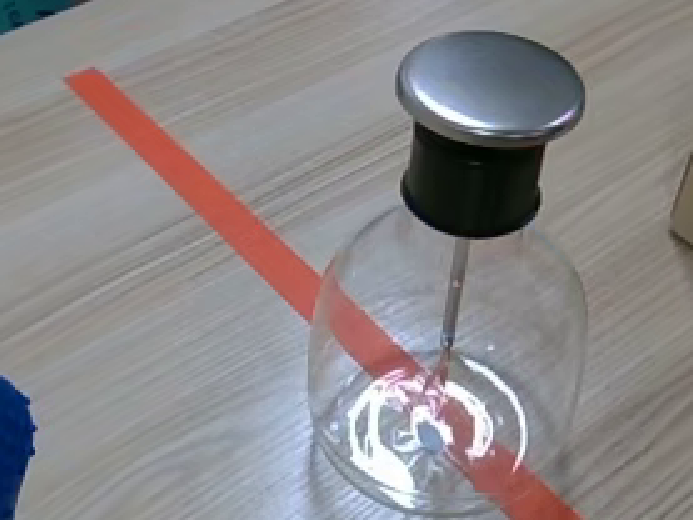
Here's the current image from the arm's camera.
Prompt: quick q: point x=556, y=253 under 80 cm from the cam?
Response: Yes.

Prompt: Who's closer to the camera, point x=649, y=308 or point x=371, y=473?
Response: point x=371, y=473

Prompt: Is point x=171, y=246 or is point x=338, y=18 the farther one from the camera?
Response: point x=338, y=18

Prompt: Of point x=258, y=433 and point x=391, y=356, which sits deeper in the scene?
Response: point x=258, y=433

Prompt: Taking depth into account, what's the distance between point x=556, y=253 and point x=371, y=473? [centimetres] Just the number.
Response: 9.6

